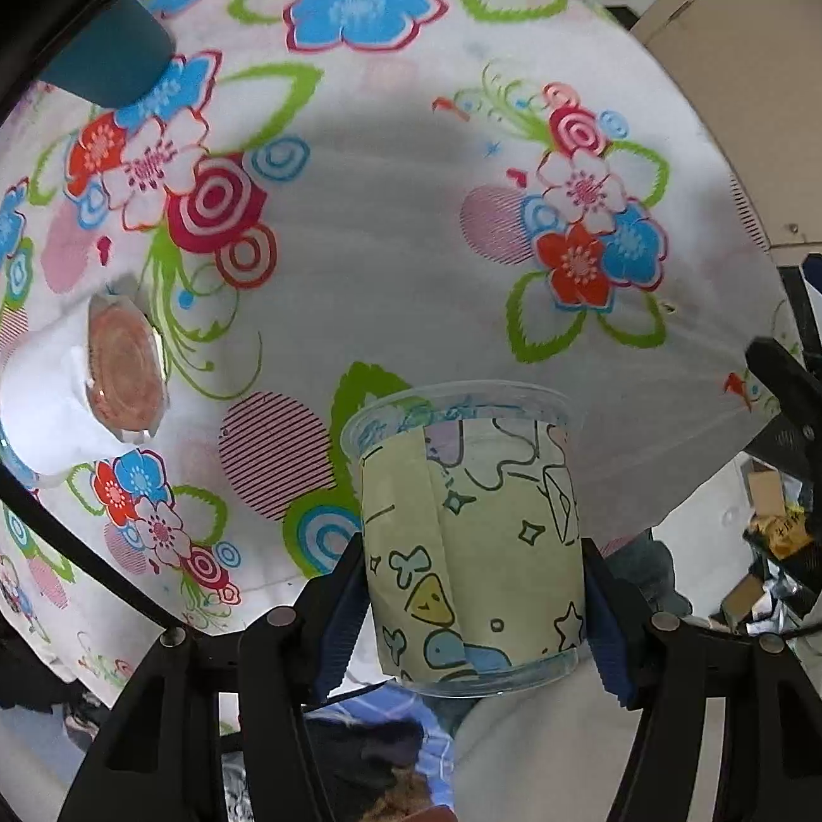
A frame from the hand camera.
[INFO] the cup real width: 55 mm
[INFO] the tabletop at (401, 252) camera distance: 141 mm
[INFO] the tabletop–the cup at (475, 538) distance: 116 mm
